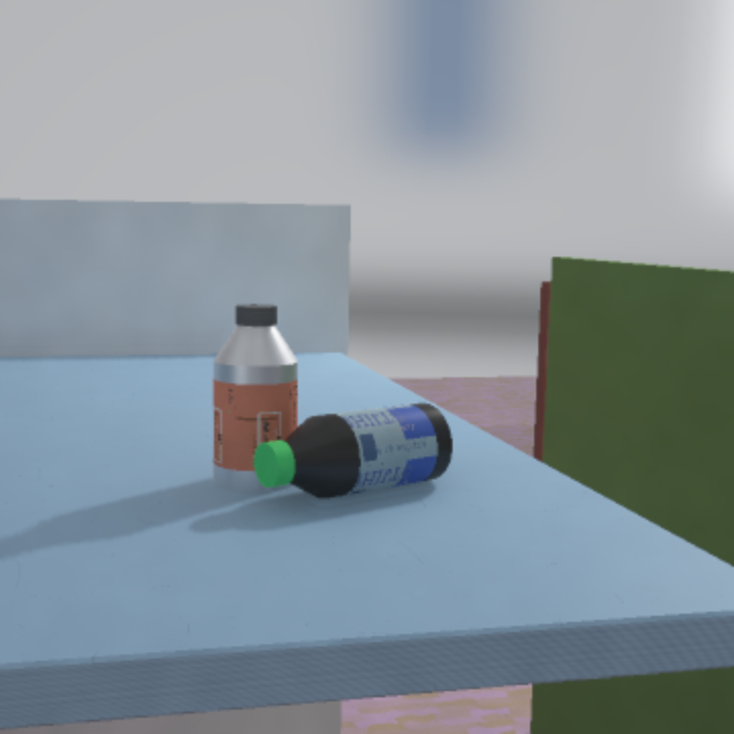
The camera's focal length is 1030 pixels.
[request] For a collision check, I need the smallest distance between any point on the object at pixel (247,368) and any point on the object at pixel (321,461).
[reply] About 0.5 cm.
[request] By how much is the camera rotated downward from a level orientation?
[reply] About 8°.
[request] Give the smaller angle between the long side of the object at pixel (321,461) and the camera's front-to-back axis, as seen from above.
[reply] About 51°.
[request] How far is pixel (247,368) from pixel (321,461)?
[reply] About 8.5 cm.
